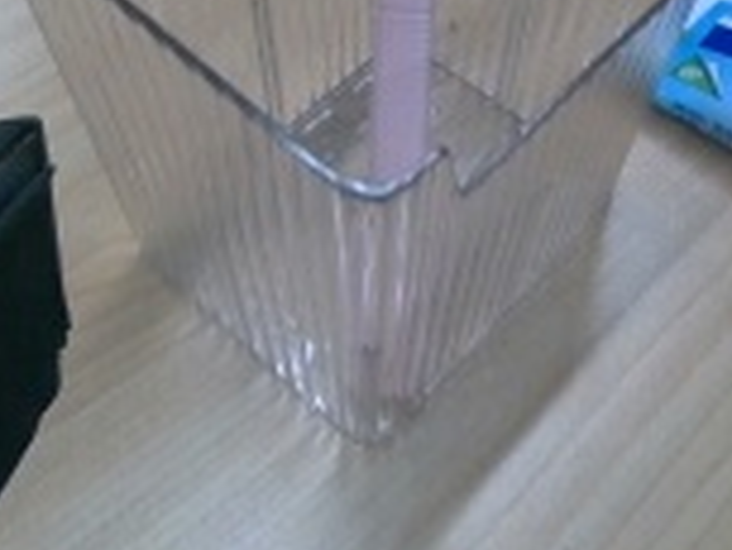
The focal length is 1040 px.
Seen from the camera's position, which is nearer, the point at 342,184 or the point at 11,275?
the point at 11,275

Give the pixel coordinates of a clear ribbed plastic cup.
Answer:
[356, 69]

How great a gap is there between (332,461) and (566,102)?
10.0cm

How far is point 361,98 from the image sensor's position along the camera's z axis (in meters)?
0.287

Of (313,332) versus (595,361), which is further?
(595,361)

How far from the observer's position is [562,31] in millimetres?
247

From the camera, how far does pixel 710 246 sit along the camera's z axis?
26.3 cm

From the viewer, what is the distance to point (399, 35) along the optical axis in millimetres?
213

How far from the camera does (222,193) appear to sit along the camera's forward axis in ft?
0.595

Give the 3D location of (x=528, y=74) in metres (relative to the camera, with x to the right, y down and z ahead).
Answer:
(0.043, -0.053, 0.267)

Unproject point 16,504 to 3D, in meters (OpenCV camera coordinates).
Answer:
(-0.074, 0.049, 0.230)

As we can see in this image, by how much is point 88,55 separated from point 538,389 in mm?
127

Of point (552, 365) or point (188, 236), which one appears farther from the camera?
point (552, 365)

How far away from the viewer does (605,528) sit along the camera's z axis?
0.227m

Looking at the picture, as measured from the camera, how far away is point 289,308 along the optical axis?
20.2 centimetres

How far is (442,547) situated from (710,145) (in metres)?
0.133

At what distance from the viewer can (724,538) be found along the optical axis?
0.740 feet
